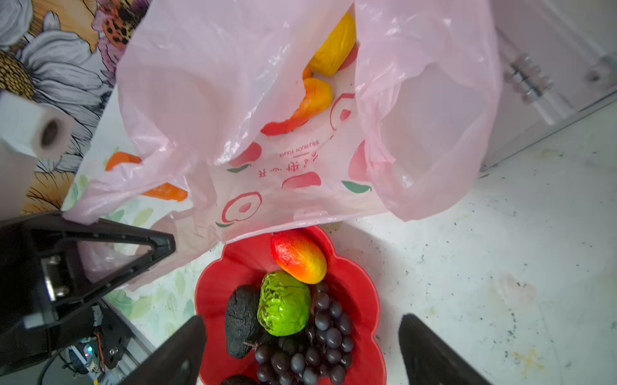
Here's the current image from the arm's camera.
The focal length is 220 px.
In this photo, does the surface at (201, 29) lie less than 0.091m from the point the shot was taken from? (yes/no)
No
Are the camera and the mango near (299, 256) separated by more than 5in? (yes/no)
Yes
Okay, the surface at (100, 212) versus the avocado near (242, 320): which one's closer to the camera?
surface at (100, 212)
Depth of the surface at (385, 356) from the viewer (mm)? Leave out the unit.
267
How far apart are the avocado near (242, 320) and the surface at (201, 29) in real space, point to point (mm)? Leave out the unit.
289
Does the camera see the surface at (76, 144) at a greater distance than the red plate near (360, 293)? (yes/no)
Yes
